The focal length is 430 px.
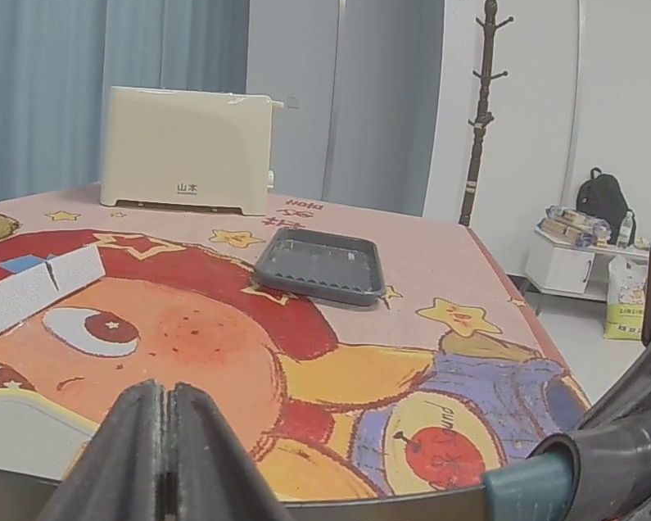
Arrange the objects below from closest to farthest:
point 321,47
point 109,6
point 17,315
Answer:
point 17,315, point 109,6, point 321,47

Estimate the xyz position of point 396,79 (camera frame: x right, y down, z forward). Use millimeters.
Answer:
(497, -1092, 2630)

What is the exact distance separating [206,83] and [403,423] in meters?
2.22

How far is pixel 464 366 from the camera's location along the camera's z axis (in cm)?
29.1

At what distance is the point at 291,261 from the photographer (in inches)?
15.54

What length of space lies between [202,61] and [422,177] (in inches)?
48.44

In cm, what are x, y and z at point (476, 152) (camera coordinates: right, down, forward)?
(88.2, -57.1, 247.6)

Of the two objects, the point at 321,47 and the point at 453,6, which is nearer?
the point at 453,6

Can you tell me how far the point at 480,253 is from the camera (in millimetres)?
561

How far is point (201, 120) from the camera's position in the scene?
50.7cm

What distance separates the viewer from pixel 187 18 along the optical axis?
173.9 centimetres

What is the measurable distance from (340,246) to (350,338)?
0.596 feet

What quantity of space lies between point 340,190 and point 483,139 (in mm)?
935

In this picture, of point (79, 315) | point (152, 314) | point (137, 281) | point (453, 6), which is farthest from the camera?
point (453, 6)

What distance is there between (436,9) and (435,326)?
64.40 inches

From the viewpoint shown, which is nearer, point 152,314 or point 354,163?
point 152,314

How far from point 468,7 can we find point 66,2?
1416mm

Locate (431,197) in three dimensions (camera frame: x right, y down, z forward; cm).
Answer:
(41.1, -22.8, 170.8)

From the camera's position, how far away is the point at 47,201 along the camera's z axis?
47.0 centimetres

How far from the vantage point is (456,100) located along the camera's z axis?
5.185 feet

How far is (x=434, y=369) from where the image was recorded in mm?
282

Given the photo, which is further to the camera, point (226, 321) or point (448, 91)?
point (448, 91)

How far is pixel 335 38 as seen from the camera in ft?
8.48
